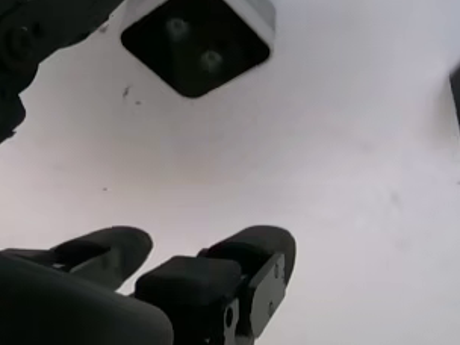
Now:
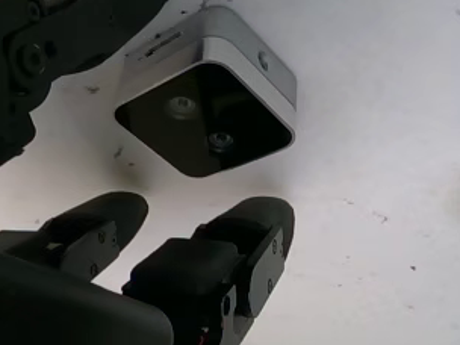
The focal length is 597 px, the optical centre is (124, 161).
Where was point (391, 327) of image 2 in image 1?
[382, 263]
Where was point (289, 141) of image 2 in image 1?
[268, 55]
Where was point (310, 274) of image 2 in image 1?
[304, 209]
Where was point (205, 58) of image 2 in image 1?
out of view
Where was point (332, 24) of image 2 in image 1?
out of view
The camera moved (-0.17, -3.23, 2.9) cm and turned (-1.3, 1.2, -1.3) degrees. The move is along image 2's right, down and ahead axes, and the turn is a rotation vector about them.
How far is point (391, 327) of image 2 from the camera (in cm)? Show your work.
Match in image 1: (382, 263)
Lens distortion: small
Without the rotation = (382, 263) rotated by (1.3, -1.2, 1.3) degrees = (364, 254)
Shift in y = 254 - 327 = -73 px
Pixels from centre = 254 - 161 = 93 px
Depth = (focal length · move down - pixels from centre · move ahead) / shift = (597 · (-3.23) - 93 · 2.9) / (-73) = (-1928.31 - 269.7) / (-73) = -2198.01 / (-73) = 30.1 cm
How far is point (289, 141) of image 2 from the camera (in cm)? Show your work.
Match in image 1: (268, 55)
Lens distortion: small
Without the rotation = (268, 55) rotated by (1.3, -1.2, 1.3) degrees = (258, 45)
Shift in y = 45 - 141 = -96 px
Pixels from centre = 45 - 161 = -116 px
Depth = (focal length · move down - pixels from centre · move ahead) / shift = (597 · (-3.23) - (-116) · 2.9) / (-96) = (-1928.31 - (-336.4)) / (-96) = -1591.91 / (-96) = 16.6 cm
